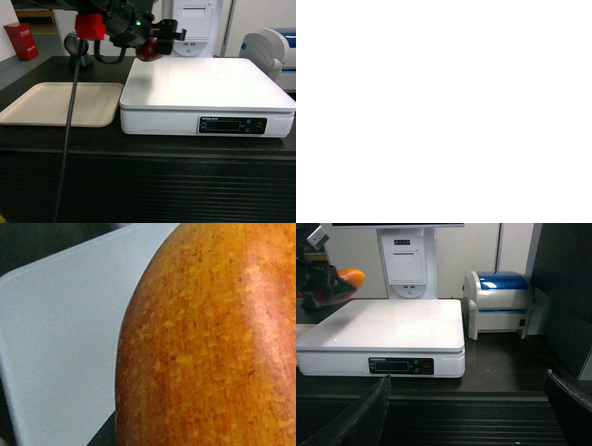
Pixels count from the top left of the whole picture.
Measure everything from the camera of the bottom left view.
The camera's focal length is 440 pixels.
Going by depth from the camera, is point 245,432 the nearer one relative to point 113,440?
=> yes
Range to the mango seen at 280,394 in cm?
=> I'd estimate 5.8 centimetres.
Please tell me the depth of point 201,423 as seen from the camera. Report lengths in cm.
=> The depth is 6.0 centimetres.
Point 182,376: less than 9 centimetres from camera?
=> yes
